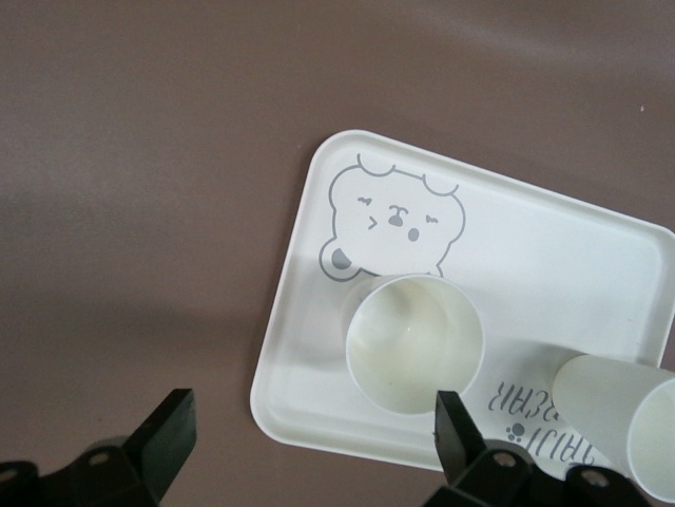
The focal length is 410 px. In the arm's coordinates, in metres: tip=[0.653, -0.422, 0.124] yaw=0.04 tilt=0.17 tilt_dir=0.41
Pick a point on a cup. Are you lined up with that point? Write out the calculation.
Cup: at (416, 342)
Going straight down, the gripper lands at: (298, 342)
Gap right in the image ≈ 0.080 m
Gap up in the image ≈ -0.001 m
Image right, in the arm's axes = (cos(yaw), sin(yaw)) = (cos(0.04), sin(0.04)) = (0.999, 0.040)
Image up, in the arm's axes = (-sin(yaw), cos(yaw)) = (-0.040, 0.999)
Move = gap right * image right + gap up * image up = 0.080 * (0.999, 0.040) + (-0.001) * (-0.040, 0.999) = (0.080, 0.002) m
Goal = tip + move = (0.653, -0.422) + (0.080, 0.002) = (0.733, -0.420) m
Length of the move = sqrt(0.080^2 + 0.002^2) = 0.080 m
Lined up (within 0.02 m)? 0.080 >= 0.02, so no
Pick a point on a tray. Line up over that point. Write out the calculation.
Tray: at (565, 277)
Going straight down, the gripper lands at: (298, 342)
Gap right in the image ≈ 0.209 m
Gap up in the image ≈ 0.040 m
Image right, in the arm's axes = (cos(yaw), sin(yaw)) = (cos(0.04), sin(0.04)) = (0.999, 0.040)
Image up, in the arm's axes = (-sin(yaw), cos(yaw)) = (-0.040, 0.999)
Move = gap right * image right + gap up * image up = 0.209 * (0.999, 0.040) + 0.040 * (-0.040, 0.999) = (0.207, 0.048) m
Goal = tip + move = (0.653, -0.422) + (0.207, 0.048) = (0.860, -0.374) m
Length of the move = sqrt(0.207^2 + 0.048^2) = 0.212 m
Already lined up (within 0.02 m)? 0.212 >= 0.02, so no
